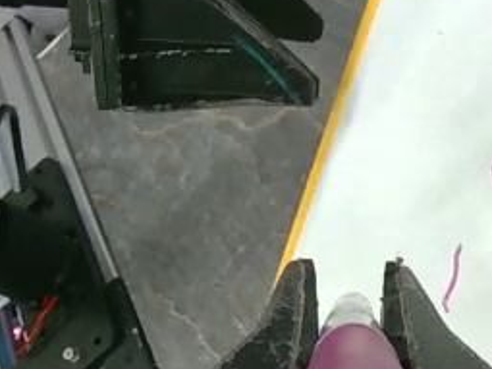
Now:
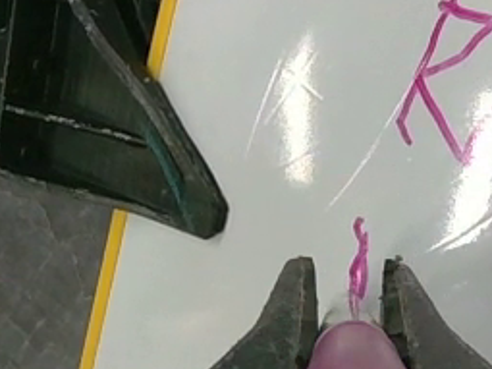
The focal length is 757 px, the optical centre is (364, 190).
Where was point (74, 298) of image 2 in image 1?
[267, 233]
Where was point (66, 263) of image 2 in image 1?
[265, 204]
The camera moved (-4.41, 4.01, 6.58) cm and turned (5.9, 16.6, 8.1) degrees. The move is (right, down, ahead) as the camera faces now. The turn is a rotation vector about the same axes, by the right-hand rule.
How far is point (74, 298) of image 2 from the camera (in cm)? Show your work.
Same point in image 1: (267, 233)
Lens distortion: small
Corrected for the turn = (267, 233) rotated by (-5.9, -16.6, -8.1) degrees = (40, 350)
Disparity in y = 350 − 298 = 52 px
Pixels from centre = 350 − 190 = 160 px
Depth = (focal length × move down − pixels from centre × move ahead) ÷ disparity = (757 × 4.01 − 160 × 6.58) ÷ 52 = (3035.57 − 1052.8) ÷ 52 = 1982.77 ÷ 52 = 38.1 cm
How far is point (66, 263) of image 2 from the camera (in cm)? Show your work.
Same point in image 1: (265, 204)
Lens distortion: small
Corrected for the turn = (265, 204) rotated by (-5.9, -16.6, -8.1) degrees = (34, 319)
Disparity in y = 319 − 263 = 56 px
Pixels from centre = 319 − 190 = 129 px
Depth = (focal length × move down − pixels from centre × move ahead) ÷ disparity = (757 × 4.01 − 129 × 6.58) ÷ 56 = (3035.57 − 848.82) ÷ 56 = 2186.75 ÷ 56 = 39.0 cm
